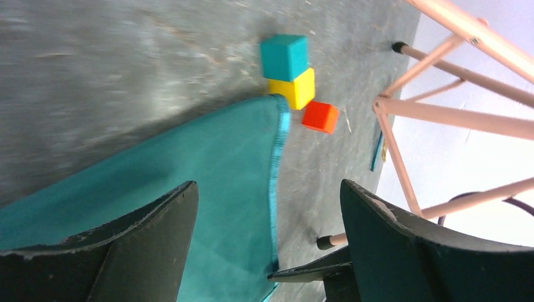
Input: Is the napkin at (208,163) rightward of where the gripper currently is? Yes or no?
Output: no
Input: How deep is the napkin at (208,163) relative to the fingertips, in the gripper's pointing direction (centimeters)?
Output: 2.5 centimeters in the pointing direction.
